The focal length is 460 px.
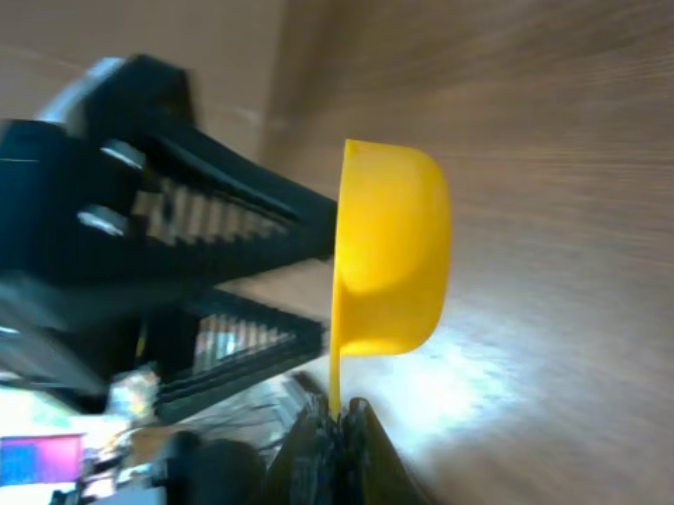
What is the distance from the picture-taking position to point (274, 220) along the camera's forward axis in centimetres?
13.6

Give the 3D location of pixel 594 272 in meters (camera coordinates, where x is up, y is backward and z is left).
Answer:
(-0.011, -0.238, -0.137)

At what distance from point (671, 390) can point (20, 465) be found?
2488 mm

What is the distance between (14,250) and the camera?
0.103 meters

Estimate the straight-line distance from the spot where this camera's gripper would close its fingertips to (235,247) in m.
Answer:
0.052

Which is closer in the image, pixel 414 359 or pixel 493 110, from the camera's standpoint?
pixel 493 110

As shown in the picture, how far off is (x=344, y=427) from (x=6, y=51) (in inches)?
32.69

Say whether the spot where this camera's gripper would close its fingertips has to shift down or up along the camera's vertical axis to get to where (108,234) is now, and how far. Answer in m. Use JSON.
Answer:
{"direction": "up", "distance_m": 0.039}

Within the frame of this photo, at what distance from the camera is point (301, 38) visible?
2.368 feet

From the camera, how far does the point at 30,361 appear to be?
131 mm

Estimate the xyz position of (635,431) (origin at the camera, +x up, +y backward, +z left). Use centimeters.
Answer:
(-8.4, -21.0, -14.0)

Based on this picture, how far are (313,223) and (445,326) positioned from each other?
23.2 cm

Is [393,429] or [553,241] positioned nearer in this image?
[553,241]

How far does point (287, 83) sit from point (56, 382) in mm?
693

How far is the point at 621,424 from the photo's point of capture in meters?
0.216

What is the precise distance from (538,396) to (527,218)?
0.350 feet

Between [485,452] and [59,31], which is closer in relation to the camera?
[485,452]

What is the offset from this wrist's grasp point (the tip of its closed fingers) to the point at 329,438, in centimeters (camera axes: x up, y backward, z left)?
(0.4, 2.0, 0.3)

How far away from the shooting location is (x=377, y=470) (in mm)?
63

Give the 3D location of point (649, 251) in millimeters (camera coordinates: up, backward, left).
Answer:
(0, -215, -150)

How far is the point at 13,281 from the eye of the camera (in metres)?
0.100

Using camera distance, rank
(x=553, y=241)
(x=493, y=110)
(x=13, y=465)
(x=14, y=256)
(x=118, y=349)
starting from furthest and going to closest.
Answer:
(x=13, y=465)
(x=493, y=110)
(x=553, y=241)
(x=118, y=349)
(x=14, y=256)

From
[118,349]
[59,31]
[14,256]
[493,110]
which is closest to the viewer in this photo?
[14,256]

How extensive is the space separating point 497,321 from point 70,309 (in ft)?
0.824

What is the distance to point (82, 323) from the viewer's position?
0.361 feet

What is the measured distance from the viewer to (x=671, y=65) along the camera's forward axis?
0.710 ft

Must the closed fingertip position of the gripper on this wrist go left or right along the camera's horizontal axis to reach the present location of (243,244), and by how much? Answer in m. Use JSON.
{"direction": "left", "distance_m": 0.026}
